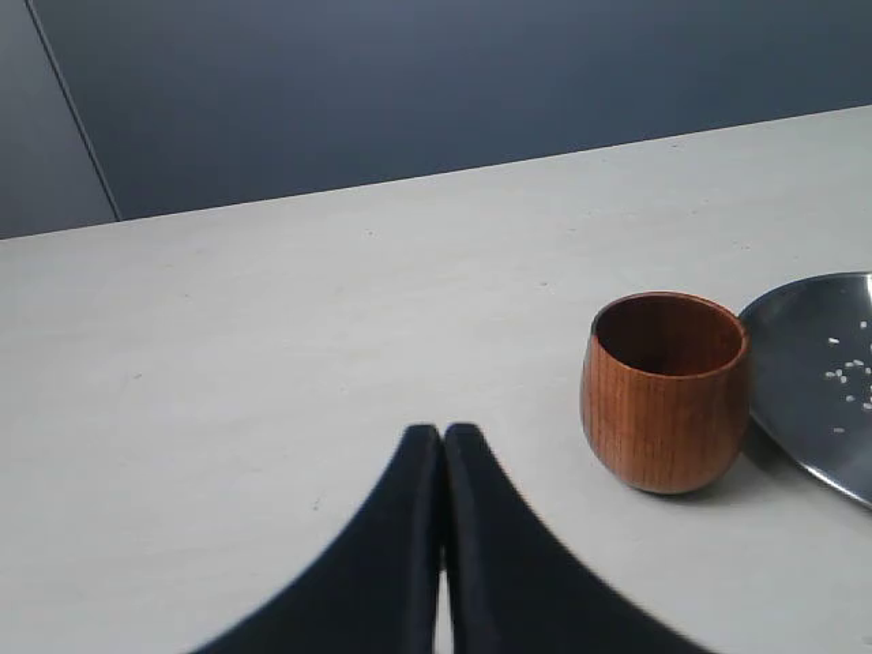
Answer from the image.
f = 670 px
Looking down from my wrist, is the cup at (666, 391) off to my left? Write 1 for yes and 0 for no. 0
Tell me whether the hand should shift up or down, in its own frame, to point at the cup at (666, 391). down
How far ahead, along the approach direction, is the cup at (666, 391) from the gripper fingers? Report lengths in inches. 6.0 in
